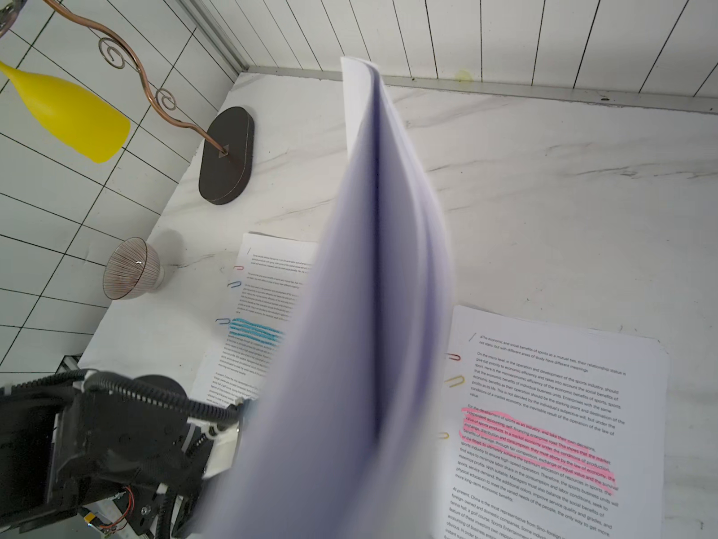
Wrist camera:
**How far off is pixel (487, 24) from whoever took this picture?
[1] 159 centimeters [2] 81 centimeters [3] 41 centimeters**
3

**Depth estimate for pixel (585, 194), please.
[1] 37 centimeters [2] 76 centimeters**
1

**How far is pixel (459, 64) from me, looking through this camera?
[1] 213 centimeters [2] 23 centimeters [3] 48 centimeters [4] 102 centimeters**
3

